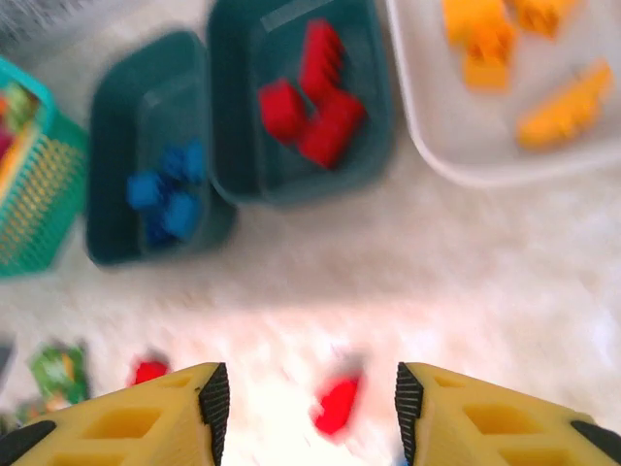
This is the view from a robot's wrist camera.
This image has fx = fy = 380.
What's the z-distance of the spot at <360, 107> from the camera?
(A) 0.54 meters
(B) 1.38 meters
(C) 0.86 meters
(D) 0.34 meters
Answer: D
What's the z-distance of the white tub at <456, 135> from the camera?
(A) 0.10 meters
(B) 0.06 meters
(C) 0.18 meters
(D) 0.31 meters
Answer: D
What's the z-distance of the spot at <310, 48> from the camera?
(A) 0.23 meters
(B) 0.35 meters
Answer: B
